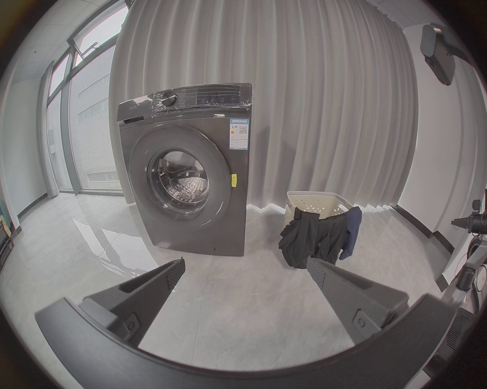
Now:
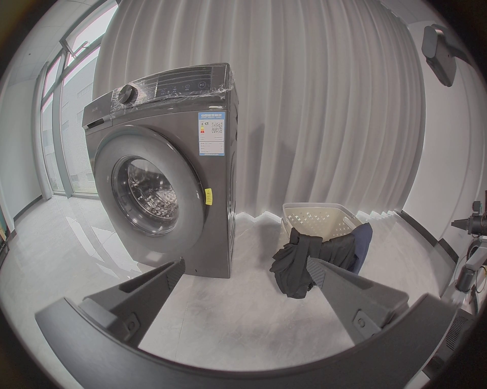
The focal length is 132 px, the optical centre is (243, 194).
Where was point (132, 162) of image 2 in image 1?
[167, 155]
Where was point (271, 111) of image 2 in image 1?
[276, 115]
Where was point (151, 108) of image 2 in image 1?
[192, 112]
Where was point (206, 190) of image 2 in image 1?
[232, 175]
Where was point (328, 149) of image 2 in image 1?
[325, 147]
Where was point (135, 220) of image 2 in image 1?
[165, 205]
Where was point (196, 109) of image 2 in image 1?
[228, 115]
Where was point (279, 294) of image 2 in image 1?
[286, 269]
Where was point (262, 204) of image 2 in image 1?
[268, 197]
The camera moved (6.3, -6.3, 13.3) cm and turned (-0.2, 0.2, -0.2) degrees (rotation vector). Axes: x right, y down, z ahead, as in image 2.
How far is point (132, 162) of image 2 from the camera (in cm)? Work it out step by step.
Same point in image 1: (167, 155)
Lens distortion: too large to triangulate
Depth: about 37.1 cm
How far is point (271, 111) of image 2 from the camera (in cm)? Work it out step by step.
Same point in image 1: (276, 115)
Lens distortion: too large to triangulate
Depth: about 73.5 cm
